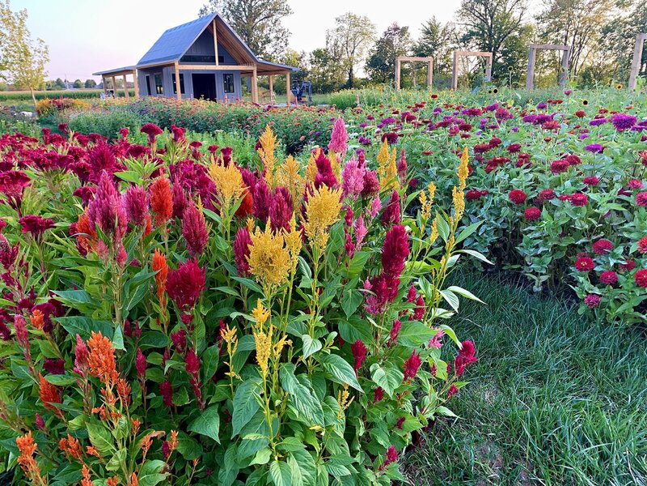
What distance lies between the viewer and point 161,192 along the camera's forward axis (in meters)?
1.36

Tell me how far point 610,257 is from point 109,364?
3.20m

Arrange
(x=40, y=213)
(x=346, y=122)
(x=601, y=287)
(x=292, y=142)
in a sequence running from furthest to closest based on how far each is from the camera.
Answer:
(x=292, y=142), (x=346, y=122), (x=601, y=287), (x=40, y=213)

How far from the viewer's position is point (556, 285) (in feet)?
11.7

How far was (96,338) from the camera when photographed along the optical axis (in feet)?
3.29

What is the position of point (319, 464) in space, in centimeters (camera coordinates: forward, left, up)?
(149, 2, -77)

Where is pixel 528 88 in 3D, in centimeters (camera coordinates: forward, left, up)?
(1482, -714, 537)

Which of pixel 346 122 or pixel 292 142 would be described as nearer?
pixel 346 122

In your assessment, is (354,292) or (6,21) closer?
(354,292)

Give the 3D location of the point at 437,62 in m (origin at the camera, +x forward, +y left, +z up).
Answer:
(47.53, -12.70, 20.11)

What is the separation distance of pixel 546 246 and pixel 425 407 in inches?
74.7

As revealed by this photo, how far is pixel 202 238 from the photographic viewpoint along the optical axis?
1394 millimetres

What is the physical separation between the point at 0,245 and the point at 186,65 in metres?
26.3

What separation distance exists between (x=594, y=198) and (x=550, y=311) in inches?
34.7

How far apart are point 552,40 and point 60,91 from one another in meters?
57.0

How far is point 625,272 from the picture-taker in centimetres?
295

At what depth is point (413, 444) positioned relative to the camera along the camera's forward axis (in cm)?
222

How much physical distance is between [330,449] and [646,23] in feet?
164

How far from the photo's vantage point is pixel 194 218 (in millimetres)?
1357

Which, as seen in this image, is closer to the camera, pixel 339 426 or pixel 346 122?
pixel 339 426

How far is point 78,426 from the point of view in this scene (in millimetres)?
1244

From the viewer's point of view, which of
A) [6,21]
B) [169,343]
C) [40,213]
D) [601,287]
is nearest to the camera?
[169,343]

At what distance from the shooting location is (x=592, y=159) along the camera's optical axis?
3.49 meters
